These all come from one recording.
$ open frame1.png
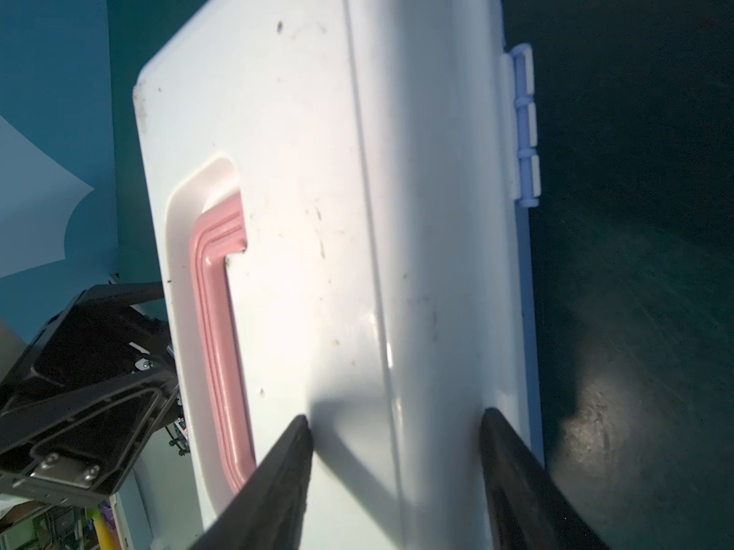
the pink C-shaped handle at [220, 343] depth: 12.9cm
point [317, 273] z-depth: 8.3cm
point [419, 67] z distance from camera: 6.2cm
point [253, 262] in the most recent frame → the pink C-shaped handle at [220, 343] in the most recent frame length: 4.7cm
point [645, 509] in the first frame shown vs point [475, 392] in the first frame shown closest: point [475, 392] in the first frame shown
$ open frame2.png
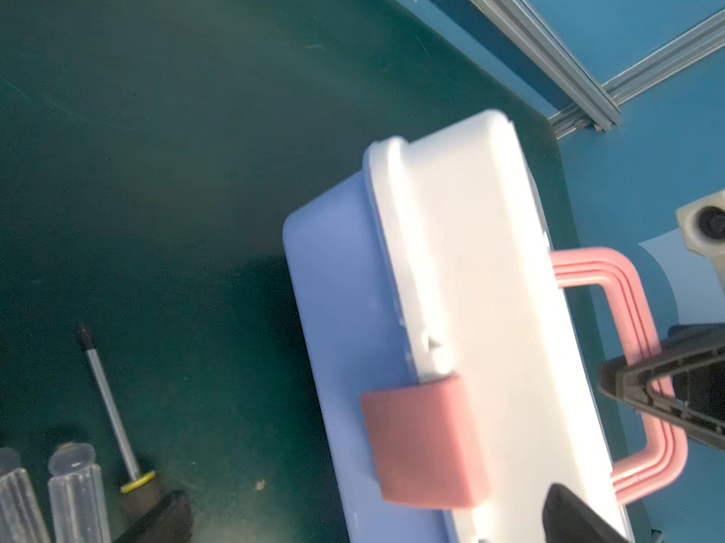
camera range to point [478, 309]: 13.7cm
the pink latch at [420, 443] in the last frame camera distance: 13.8cm
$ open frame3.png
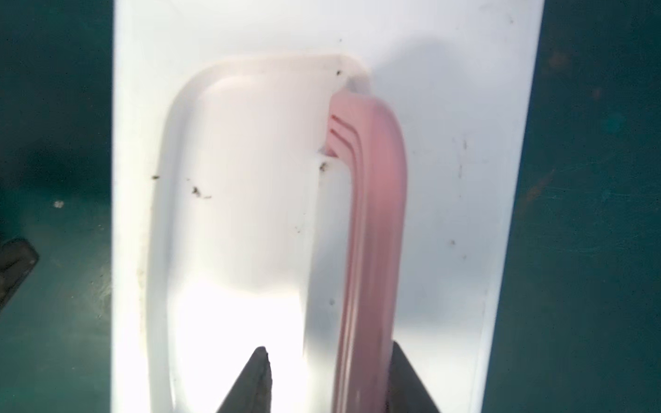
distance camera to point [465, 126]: 11.7cm
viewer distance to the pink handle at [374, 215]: 6.0cm
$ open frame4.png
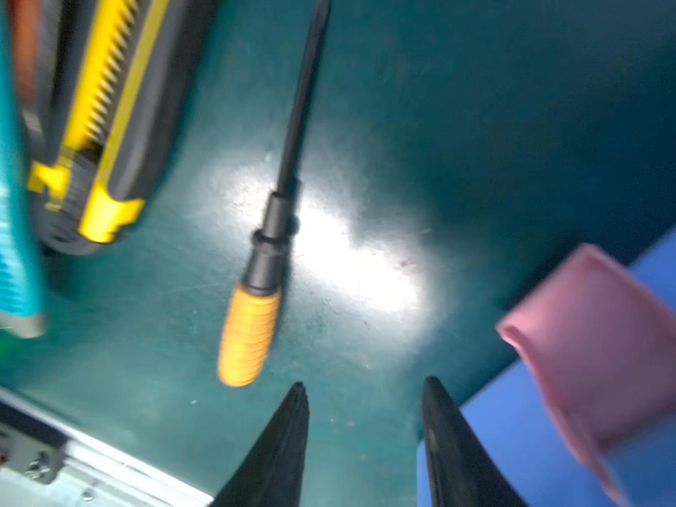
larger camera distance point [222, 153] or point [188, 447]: point [188, 447]
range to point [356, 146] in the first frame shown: 6.6cm
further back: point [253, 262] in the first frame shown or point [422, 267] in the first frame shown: point [253, 262] in the first frame shown
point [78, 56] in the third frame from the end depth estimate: 19.5cm
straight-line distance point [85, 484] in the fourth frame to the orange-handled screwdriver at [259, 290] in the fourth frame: 29.1cm
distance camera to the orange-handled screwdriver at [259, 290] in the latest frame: 13.2cm
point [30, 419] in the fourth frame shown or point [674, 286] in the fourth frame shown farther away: point [30, 419] in the fourth frame shown
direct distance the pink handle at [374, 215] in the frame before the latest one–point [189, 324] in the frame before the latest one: 11.2cm
